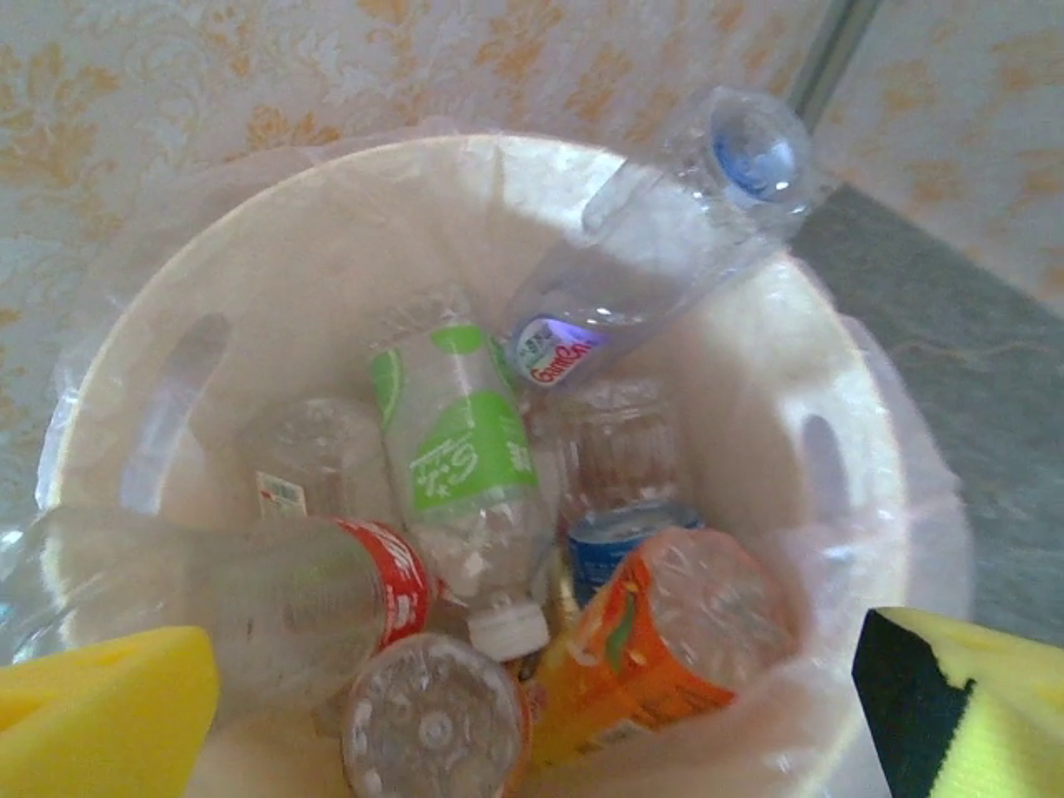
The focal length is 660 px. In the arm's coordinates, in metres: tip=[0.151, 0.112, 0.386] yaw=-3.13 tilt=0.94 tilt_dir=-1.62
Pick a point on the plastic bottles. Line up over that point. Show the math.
Plastic bottles: at (434, 732)
Where the gripper would land: (507, 697)
Error right in the image ≈ -0.021 m
Error up in the image ≈ -0.010 m
Image right, in the arm's axes = (cos(yaw), sin(yaw)) = (cos(-3.13), sin(-3.13)) = (-1.000, -0.012)
Image up, in the arm's axes = (-sin(yaw), cos(yaw)) = (0.012, -1.000)
Move = error right × image right + error up × image up = -0.021 × (-1.000, -0.012) + (-0.010) × (0.012, -1.000) = (0.021, 0.010) m
Goal = tip + move = (0.151, 0.112) + (0.021, 0.010) = (0.172, 0.122) m
Length of the move = √(0.021² + 0.010²) = 0.023 m
Lined up before the move (within 0.02 m)? 0.023 ≥ 0.02, so no
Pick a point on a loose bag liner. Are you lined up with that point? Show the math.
Loose bag liner: at (906, 482)
Where the gripper would land: (507, 697)
Error right in the image ≈ 0.120 m
Error up in the image ≈ 0.056 m
Image right, in the arm's axes = (cos(yaw), sin(yaw)) = (cos(-3.13), sin(-3.13)) = (-1.000, -0.012)
Image up, in the arm's axes = (-sin(yaw), cos(yaw)) = (0.012, -1.000)
Move = error right × image right + error up × image up = 0.120 × (-1.000, -0.012) + 0.056 × (0.012, -1.000) = (-0.119, -0.057) m
Goal = tip + move = (0.151, 0.112) + (-0.119, -0.057) = (0.032, 0.055) m
Length of the move = √((-0.119)² + (-0.057)²) = 0.132 m
Lined up (within 0.02 m)? 0.132 ≥ 0.02, so no
